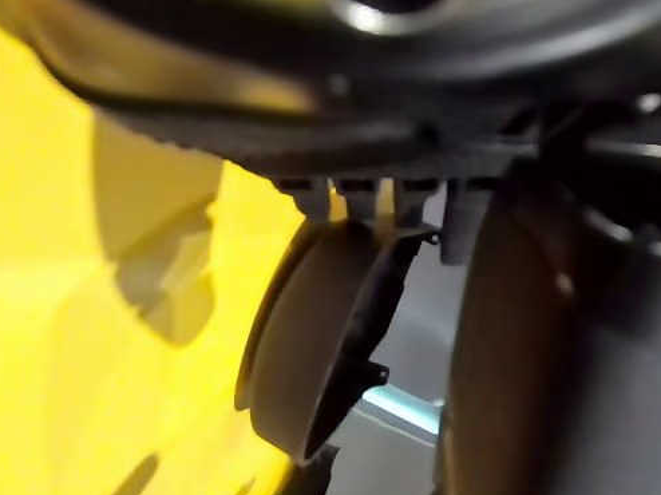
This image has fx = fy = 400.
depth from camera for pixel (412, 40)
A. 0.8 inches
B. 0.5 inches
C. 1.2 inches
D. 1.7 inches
D
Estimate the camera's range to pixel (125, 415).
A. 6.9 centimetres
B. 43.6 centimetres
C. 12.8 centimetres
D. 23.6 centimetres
C
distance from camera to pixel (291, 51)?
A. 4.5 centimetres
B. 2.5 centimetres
A
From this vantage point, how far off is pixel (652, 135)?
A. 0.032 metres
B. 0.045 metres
B
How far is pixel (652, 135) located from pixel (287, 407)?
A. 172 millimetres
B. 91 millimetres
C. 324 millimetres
A
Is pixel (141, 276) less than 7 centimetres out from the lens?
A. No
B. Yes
A
